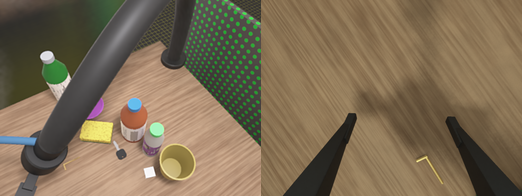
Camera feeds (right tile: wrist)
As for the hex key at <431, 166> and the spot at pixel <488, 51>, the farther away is the hex key at <431, 166>.
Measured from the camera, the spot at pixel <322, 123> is 199mm away.
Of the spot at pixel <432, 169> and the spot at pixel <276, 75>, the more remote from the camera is the spot at pixel <276, 75>.
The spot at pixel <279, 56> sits 202mm from the camera.
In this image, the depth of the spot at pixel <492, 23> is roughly 139mm.
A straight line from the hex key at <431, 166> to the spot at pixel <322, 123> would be 185mm long.
